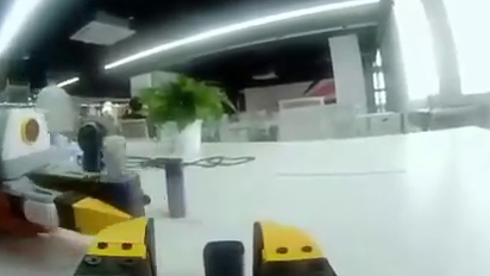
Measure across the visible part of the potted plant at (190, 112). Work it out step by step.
Physical size: about 27.4 cm
Opposite edges: (176, 78), (201, 138)
Size in pixels = sqrt((201 - 176)^2 + (138 - 78)^2) = 65 px
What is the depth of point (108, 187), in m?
0.185
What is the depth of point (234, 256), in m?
0.152
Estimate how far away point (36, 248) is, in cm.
18.4
